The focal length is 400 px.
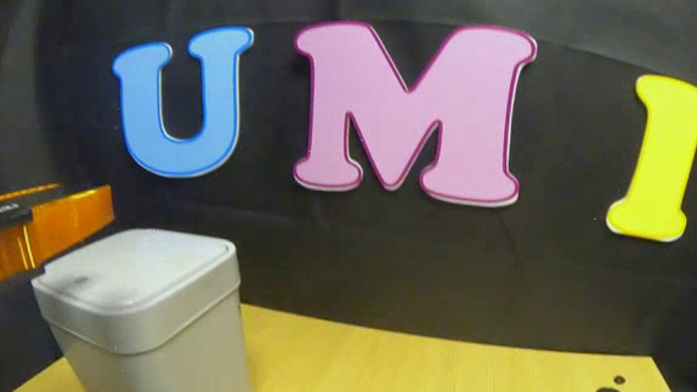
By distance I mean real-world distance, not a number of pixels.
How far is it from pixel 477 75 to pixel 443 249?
1.008ft

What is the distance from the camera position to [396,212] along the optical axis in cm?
59.7

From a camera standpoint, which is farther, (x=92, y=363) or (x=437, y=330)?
(x=437, y=330)

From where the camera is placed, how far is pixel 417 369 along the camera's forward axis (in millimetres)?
576

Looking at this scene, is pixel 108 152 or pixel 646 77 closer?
pixel 646 77

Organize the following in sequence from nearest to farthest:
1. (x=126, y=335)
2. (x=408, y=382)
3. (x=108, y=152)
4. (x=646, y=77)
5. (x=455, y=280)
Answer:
(x=126, y=335) < (x=646, y=77) < (x=408, y=382) < (x=455, y=280) < (x=108, y=152)

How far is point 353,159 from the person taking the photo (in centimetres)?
58.6

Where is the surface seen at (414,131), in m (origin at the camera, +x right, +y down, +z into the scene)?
(0.092, -0.106, 0.544)

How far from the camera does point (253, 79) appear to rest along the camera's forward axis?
0.591 m

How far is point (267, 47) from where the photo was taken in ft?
1.871

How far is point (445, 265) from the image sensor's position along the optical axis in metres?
0.603

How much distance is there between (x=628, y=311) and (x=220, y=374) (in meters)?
0.665

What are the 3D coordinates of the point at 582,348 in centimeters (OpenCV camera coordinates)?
(43.8, 31.3, 57.7)

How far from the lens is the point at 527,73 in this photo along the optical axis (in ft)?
1.560

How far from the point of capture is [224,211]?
689 millimetres

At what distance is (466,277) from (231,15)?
641 mm

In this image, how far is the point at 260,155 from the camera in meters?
0.631

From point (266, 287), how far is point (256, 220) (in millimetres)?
158

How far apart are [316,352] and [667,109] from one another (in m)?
0.740

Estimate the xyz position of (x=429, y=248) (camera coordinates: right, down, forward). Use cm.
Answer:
(12.8, 9.3, 60.2)

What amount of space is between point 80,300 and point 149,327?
0.080m

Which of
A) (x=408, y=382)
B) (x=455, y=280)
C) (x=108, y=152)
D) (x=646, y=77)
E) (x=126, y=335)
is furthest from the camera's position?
(x=108, y=152)

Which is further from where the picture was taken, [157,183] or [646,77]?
[157,183]
